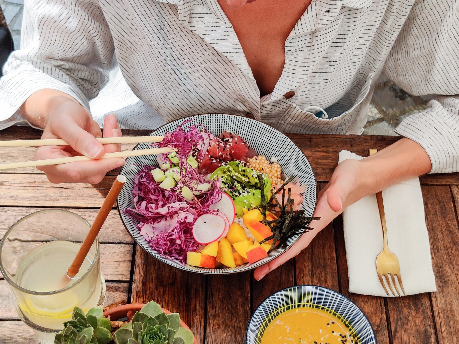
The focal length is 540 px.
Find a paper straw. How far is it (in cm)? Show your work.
Pixel: (96, 226)
Opposite edges: (68, 277), (123, 175)
Size in pixels = √((123 − 68)² + (277 − 175)²) = 116 px
Real size ≈ 9.8 cm
Distance = focal length × real size ÷ size in pixels = 540 × 9.8 ÷ 116 = 45.6 cm
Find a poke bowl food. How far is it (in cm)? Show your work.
Pixel: (217, 194)
Opposite edges: (117, 202), (315, 186)
Size in pixels = √((315 − 117)² + (202 − 186)²) = 199 px
Real size ≈ 22.6 cm
Distance = focal length × real size ÷ size in pixels = 540 × 22.6 ÷ 199 = 61.3 cm
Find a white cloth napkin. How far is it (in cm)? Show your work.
Pixel: (398, 238)
Opposite edges: (362, 157), (394, 291)
Size in pixels = √((394 − 362)² + (291 − 157)²) = 138 px
Real size ≈ 15.6 cm
Distance = focal length × real size ÷ size in pixels = 540 × 15.6 ÷ 138 = 61.0 cm
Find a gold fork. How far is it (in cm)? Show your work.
Pixel: (386, 255)
Opposite edges: (371, 149), (394, 295)
Size in pixels = √((394 − 371)² + (295 − 149)²) = 148 px
Real size ≈ 16.3 cm
Distance = focal length × real size ÷ size in pixels = 540 × 16.3 ÷ 148 = 59.5 cm
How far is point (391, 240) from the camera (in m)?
0.616
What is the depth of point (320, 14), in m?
0.601
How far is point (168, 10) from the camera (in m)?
0.616
